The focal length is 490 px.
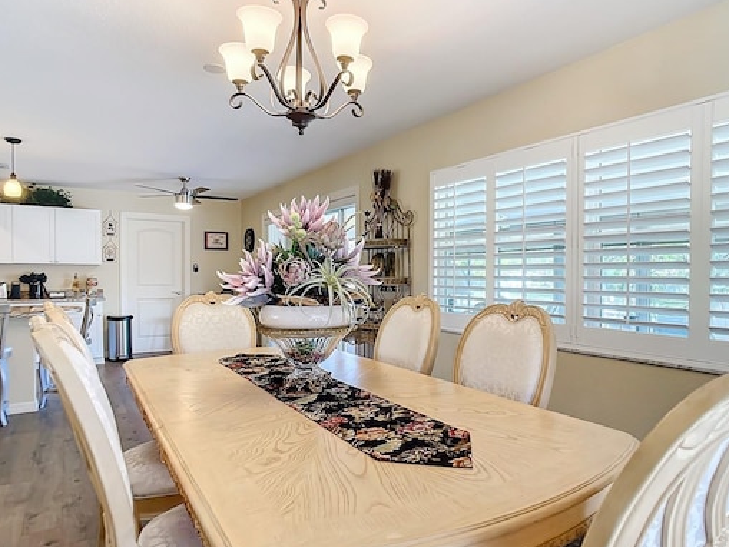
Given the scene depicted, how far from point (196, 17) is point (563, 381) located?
266 cm

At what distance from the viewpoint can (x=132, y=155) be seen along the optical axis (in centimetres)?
504

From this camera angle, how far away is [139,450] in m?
2.06

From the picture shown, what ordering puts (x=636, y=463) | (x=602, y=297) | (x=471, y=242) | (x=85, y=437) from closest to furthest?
(x=636, y=463) < (x=85, y=437) < (x=602, y=297) < (x=471, y=242)

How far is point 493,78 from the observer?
2938 millimetres

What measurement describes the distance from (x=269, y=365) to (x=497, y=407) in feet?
3.82

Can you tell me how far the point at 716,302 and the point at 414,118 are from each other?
2.40 m

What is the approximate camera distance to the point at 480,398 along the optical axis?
1706 millimetres

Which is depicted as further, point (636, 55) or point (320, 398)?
point (636, 55)

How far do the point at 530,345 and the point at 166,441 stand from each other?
1318mm

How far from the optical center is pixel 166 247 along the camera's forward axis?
25.2 ft

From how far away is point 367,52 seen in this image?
2.61 meters

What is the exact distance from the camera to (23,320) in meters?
4.45

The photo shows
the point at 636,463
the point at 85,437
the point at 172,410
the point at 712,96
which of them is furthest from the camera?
the point at 712,96

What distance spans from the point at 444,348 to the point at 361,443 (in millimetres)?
2551

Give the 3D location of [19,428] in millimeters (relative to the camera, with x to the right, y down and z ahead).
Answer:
(-2698, 1219, 3958)

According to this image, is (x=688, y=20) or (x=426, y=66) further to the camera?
(x=426, y=66)

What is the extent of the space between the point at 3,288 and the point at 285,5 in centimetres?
614

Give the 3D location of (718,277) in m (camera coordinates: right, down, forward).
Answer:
(1.56, 0.02, 2.10)

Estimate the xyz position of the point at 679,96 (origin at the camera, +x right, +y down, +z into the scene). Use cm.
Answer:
(148, -83, 226)

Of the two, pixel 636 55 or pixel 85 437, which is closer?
pixel 85 437

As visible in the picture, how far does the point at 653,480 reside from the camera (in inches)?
23.2

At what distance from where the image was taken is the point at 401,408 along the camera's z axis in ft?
5.20
